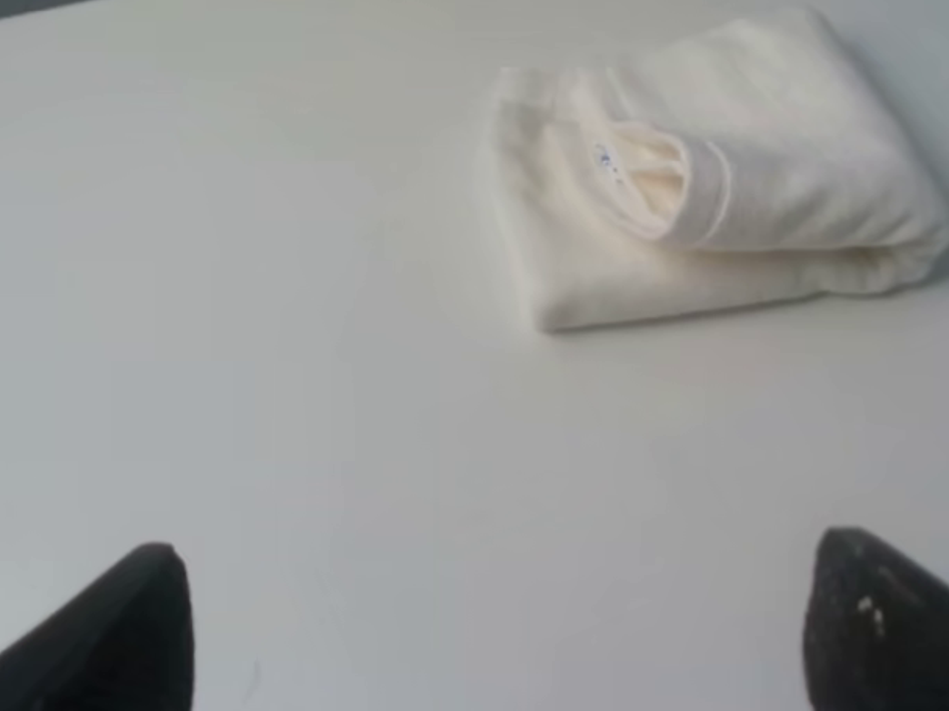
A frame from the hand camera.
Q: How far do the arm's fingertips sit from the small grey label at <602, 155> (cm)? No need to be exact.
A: 41
